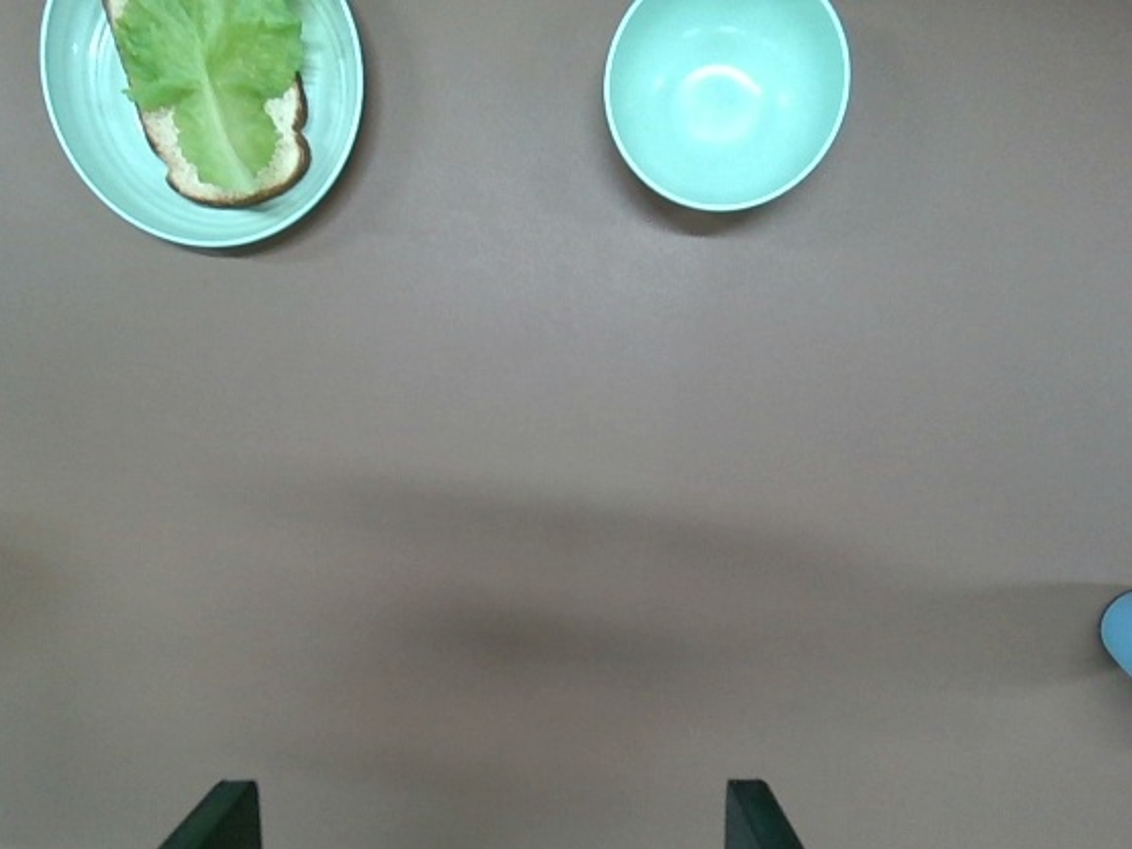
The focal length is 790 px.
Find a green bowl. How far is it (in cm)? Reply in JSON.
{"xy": [727, 98], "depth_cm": 47.8}
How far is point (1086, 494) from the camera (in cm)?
52.1
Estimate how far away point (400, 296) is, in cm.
51.8
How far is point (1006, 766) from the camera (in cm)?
56.0
